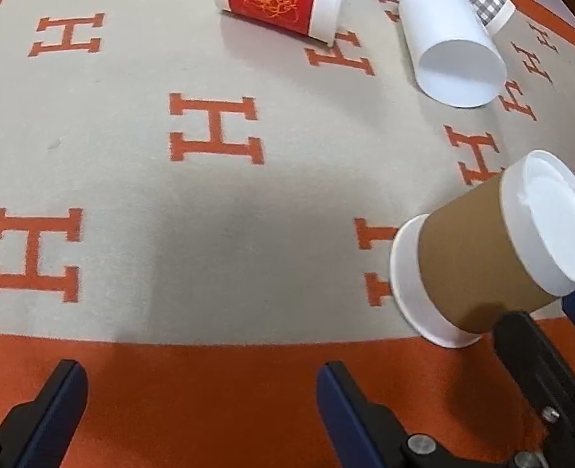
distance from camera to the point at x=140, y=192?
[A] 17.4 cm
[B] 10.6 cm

A

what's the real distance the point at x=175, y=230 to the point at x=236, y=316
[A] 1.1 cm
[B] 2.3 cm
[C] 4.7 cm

C

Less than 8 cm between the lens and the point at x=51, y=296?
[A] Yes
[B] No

B

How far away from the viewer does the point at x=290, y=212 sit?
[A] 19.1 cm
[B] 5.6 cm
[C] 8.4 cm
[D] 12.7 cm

A

